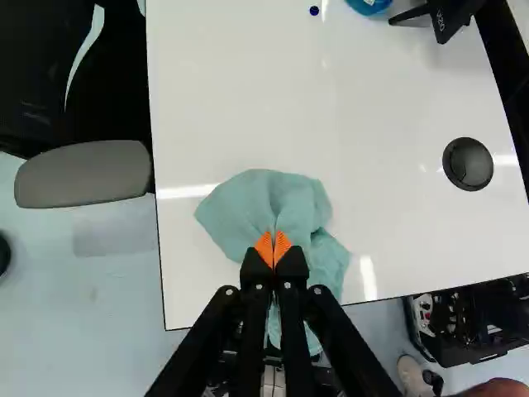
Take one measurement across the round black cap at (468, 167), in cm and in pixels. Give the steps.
Physical size ≈ 8.8 cm
Endpoints: (468, 137), (468, 190)
Size in pixels = 190 − 137 = 53 px
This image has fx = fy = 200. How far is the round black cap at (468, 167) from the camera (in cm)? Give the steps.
Depth = focal length × physical size ÷ size in pixels = 200 × 8.8 ÷ 53 = 33.2 cm
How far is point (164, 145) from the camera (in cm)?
31.4
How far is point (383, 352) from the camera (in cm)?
102.4
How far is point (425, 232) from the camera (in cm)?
30.5
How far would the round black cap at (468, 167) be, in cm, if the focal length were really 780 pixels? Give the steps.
Depth = focal length × physical size ÷ size in pixels = 780 × 8.8 ÷ 53 = 129.5 cm
